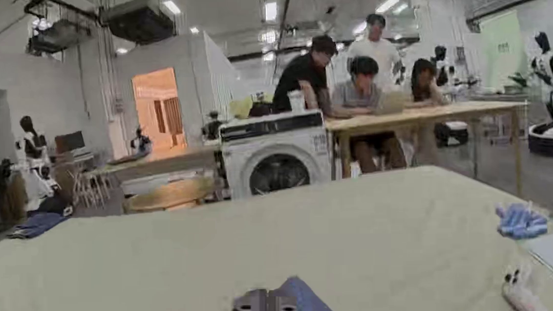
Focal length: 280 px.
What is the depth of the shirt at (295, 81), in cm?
232.5
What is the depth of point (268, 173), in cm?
159.6
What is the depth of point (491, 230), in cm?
48.5
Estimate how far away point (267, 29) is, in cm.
839.6
